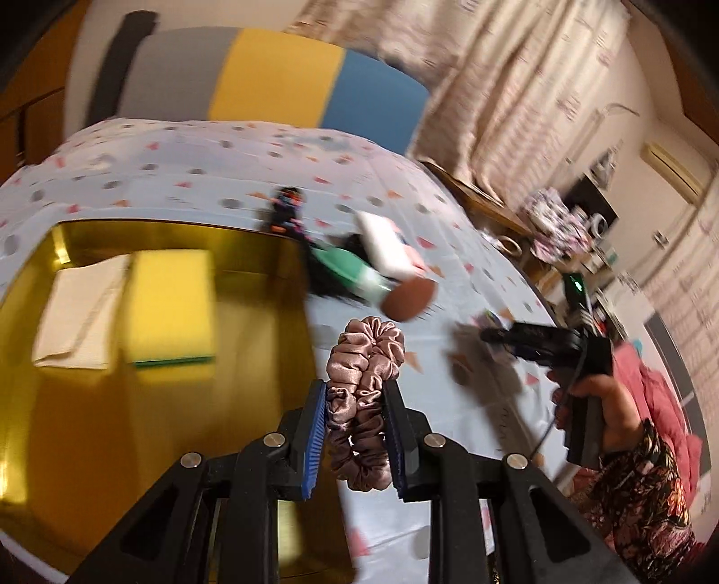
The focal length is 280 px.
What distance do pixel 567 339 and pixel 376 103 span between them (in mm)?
974

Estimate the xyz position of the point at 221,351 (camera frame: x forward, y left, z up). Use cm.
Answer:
(20.3, 10.6, -3.0)

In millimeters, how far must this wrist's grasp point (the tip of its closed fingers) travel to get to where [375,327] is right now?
30

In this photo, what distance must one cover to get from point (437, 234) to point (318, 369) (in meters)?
0.424

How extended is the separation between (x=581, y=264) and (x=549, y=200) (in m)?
0.658

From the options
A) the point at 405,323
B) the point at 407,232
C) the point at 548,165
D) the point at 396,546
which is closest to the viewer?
the point at 396,546

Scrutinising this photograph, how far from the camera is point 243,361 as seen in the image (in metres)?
0.206

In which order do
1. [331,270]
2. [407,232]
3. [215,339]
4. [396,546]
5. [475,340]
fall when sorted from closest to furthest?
[396,546], [215,339], [331,270], [475,340], [407,232]

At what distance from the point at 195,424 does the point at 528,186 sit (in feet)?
6.000

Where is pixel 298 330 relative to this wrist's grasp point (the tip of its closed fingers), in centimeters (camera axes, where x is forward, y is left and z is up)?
(7.8, 4.2, 2.2)

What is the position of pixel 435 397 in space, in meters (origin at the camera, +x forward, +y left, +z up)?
(0.269, -0.085, -0.087)

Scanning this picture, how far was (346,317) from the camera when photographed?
0.960ft

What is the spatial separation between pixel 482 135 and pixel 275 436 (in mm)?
1345

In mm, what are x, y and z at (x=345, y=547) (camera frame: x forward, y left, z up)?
(105, 4, -122)

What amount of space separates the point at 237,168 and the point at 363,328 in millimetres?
491

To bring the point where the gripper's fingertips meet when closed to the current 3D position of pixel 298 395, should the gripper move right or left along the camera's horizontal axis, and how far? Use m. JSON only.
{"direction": "left", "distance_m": 0.042}

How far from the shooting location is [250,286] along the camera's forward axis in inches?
10.19

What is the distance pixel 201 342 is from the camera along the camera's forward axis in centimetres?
17.4

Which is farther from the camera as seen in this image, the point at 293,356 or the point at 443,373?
the point at 443,373

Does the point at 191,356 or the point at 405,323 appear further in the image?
the point at 405,323

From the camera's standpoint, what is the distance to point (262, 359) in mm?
215

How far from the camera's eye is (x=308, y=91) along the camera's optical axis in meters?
0.686

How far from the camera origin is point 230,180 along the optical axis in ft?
1.295

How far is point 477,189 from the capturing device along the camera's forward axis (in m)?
1.081

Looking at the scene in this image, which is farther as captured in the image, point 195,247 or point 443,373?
point 443,373

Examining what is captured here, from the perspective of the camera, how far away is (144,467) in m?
0.121

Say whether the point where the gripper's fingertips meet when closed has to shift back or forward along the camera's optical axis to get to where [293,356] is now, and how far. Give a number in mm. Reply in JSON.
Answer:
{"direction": "forward", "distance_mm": 85}
